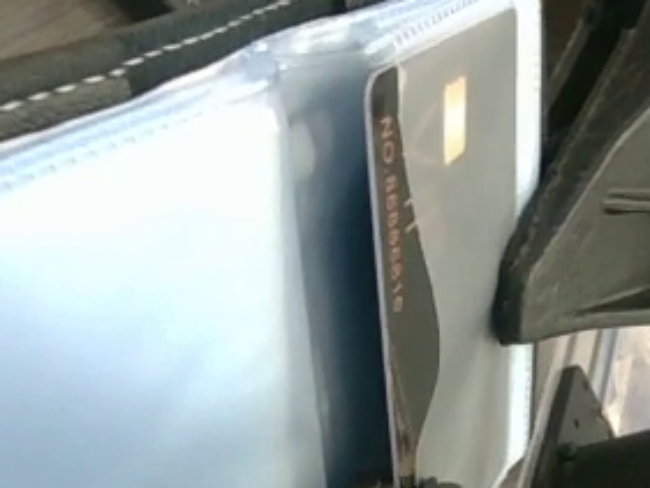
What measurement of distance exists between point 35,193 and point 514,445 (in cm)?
12.6

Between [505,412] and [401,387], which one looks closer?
[401,387]

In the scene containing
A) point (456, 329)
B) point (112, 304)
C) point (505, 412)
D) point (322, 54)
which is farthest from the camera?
point (505, 412)

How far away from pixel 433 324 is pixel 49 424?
66 mm

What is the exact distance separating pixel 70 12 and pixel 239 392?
0.253 m

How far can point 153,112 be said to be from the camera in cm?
9.6

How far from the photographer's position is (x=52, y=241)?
0.280 ft

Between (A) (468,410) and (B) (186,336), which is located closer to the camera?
(B) (186,336)

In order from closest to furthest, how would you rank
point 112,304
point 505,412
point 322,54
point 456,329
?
point 112,304
point 322,54
point 456,329
point 505,412

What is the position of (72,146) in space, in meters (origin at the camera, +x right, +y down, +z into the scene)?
(-0.021, -0.008, 0.087)

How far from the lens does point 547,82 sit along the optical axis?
19.2cm

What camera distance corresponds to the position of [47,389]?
87 mm

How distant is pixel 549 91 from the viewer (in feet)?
0.640

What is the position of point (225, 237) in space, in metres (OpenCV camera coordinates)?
(-0.010, 0.000, 0.105)

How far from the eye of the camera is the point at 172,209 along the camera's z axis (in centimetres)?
9.7

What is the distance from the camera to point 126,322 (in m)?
0.094

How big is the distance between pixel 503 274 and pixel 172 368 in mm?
78

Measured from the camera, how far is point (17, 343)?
84 mm

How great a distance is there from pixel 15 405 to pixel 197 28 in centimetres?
4.2

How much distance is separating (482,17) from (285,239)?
49mm

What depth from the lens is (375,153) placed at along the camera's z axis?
0.115 metres

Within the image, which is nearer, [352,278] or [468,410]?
[352,278]

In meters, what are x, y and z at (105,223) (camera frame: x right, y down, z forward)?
(-0.019, -0.002, 0.090)
